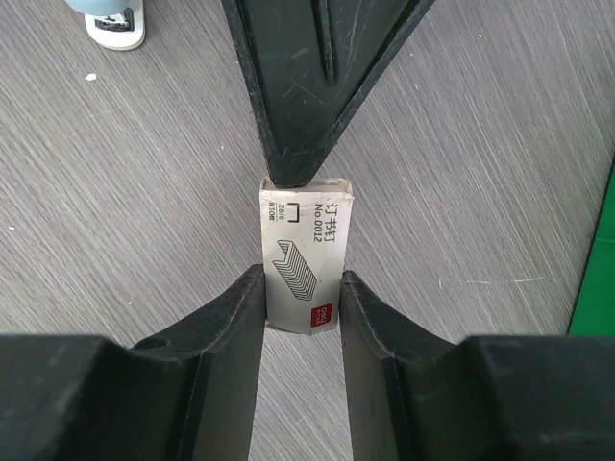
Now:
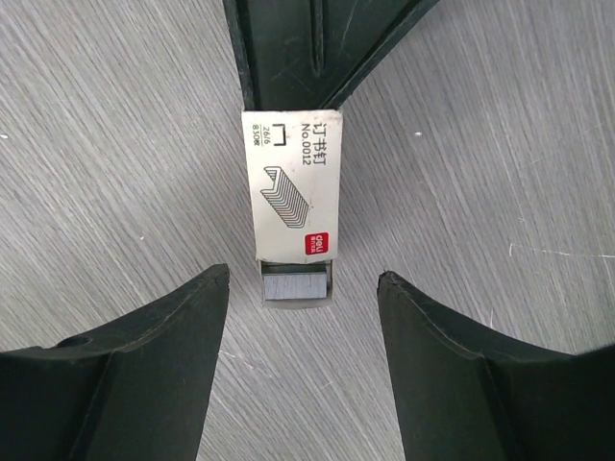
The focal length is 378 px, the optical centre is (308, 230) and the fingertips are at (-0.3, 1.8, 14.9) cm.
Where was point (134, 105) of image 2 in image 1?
[121, 194]
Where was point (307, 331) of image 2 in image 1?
[278, 372]
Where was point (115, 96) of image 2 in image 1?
[106, 189]
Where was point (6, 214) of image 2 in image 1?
[10, 293]
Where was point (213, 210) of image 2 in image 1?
[190, 274]
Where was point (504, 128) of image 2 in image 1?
[418, 187]
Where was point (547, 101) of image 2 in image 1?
[447, 165]
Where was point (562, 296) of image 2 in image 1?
[490, 318]
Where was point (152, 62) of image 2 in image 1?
[135, 161]
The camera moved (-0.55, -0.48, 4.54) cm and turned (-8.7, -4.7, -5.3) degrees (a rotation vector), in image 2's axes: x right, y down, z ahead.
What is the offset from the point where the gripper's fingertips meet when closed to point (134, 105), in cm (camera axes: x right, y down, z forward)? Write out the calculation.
Same point in image 1: (121, 194)
Lens distortion: small
With the camera's turn undone = (121, 194) rotated by (8.7, 4.7, 5.3) degrees = (160, 121)
Shift in x = 160 − 134 = 26 px
Pixels from centre = 160 − 308 = -148 px
Depth = (focal length × move right − pixels from centre × move ahead) / shift = (378 × (-0.55) − (-148) × 4.54) / 26 = (-207.9 − (-671.92)) / 26 = 464.02 / 26 = 17.8 cm
Right of the camera ≈ -8.3 cm
Down from the camera ≈ -6.0 cm
From the fingertips = (right, down, depth) − fingertips = (-8.3, -6.0, 17.8) − (-0.3, 1.8, 14.9) = (-8.0, -7.8, 2.9) cm
Between the fingers? no
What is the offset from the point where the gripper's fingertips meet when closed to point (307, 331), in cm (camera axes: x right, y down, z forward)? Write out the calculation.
Same point in image 1: (278, 372)
Lens distortion: small
With the camera's turn undone = (278, 372) rotated by (8.7, 4.7, 5.3) degrees = (300, 307)
Shift in y = 307 − 331 = -24 px
Pixels from centre = 307 − 230 = 77 px
Depth = (focal length × move down − pixels from centre × move ahead) / shift = (378 × (-0.48) − 77 × 4.54) / (-24) = (-181.44 − 349.58) / (-24) = -531.02 / (-24) = 22.1 cm
Right of the camera = (x − centre x) × depth / focal length = (307 − 308) × 22.1 / 378 = -0.1 cm
Down from the camera = (y − centre y) × depth / focal length = (331 − 230) × 22.1 / 378 = 5.9 cm
From the fingertips = (right, down, depth) − fingertips = (-0.1, 5.9, 22.1) − (-0.3, 1.8, 14.9) = (0.2, 4.1, 7.2) cm
Between the fingers? no
